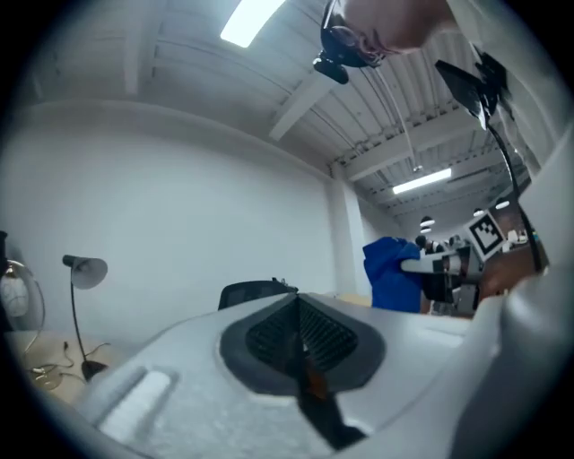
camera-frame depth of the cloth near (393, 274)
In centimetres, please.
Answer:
Roughly 21.8 centimetres from the viewpoint.
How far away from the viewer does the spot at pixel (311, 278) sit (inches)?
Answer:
Looks like 56.1 inches.
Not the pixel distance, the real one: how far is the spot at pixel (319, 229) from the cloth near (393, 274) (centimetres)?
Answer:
Just about 145.9 centimetres.
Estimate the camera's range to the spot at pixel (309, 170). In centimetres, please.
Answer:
Estimated at 178.5 centimetres.
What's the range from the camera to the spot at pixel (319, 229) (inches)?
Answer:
Its depth is about 65.5 inches.
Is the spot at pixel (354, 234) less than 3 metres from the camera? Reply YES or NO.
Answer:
YES
